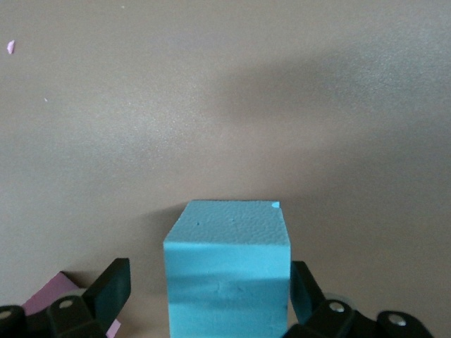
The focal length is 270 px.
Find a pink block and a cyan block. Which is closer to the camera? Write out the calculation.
Pink block: at (60, 284), depth: about 19.8 cm
Cyan block: at (227, 258), depth: about 12.7 cm
Comparison: 12.7 < 19.8
Closer: cyan block
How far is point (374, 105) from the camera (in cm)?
16.1
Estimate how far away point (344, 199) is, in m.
0.176
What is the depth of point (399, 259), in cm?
18.1
